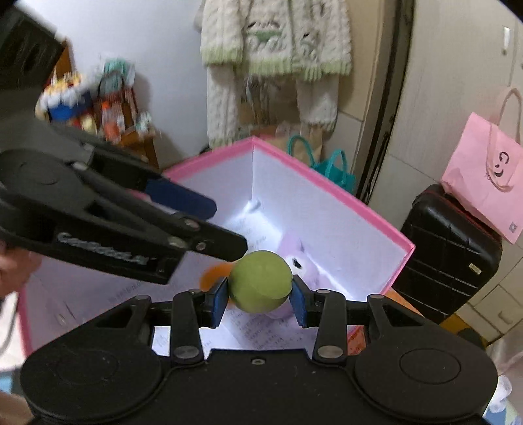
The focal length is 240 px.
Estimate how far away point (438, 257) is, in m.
0.58
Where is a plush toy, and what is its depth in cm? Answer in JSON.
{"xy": [304, 262], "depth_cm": 23.6}
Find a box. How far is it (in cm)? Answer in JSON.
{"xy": [376, 219], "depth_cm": 18.1}
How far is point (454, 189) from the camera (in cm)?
52.1
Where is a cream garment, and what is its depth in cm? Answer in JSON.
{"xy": [275, 49], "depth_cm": 62.2}
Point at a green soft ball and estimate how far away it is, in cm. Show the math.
Location: (261, 281)
Opposite edges: (228, 282), (292, 282)
Size in the image = 292 - 228 = 64 px
Physical size: about 3.6 cm
Distance from the camera = focal length * physical size / size in the image = 240 * 3.6 / 64 = 13.5 cm
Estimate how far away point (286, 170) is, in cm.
24.5
